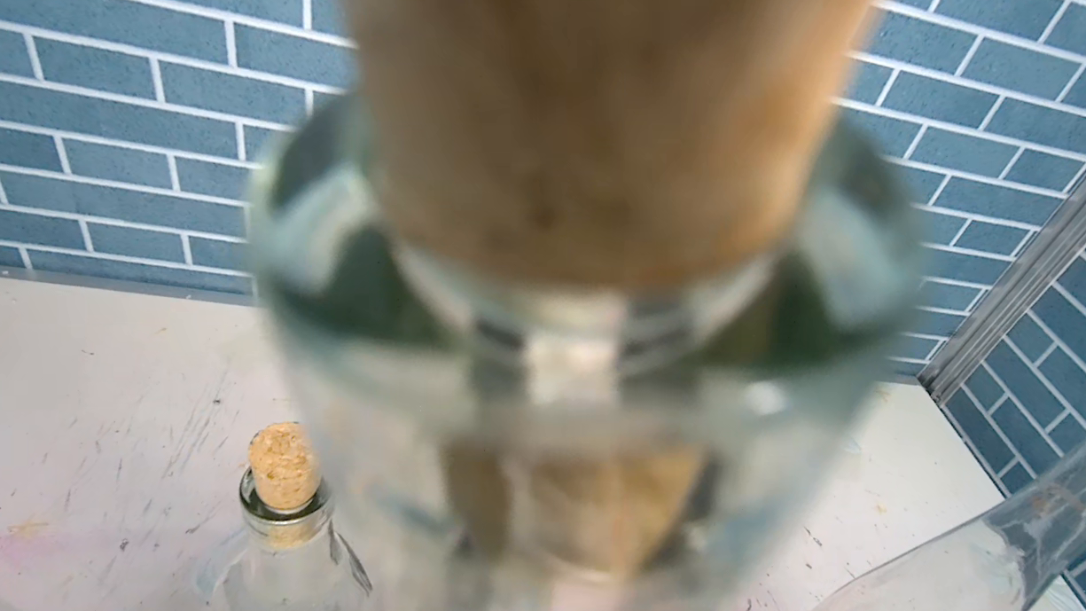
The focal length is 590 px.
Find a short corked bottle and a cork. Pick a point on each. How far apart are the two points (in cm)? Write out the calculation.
Short corked bottle: at (292, 585), depth: about 22.1 cm
Cork: at (280, 456), depth: about 19.5 cm
Gap in the image plane: about 5.1 cm
Depth gap = 22.1 - 19.5 = 2.6 cm
Total distance = sqrt(gap in the image plane^2 + depth gap^2) = sqrt(5.1^2 + 2.6^2) = 5.7 cm
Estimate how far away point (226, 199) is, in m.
0.571
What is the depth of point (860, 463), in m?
0.665
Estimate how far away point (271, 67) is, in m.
0.497
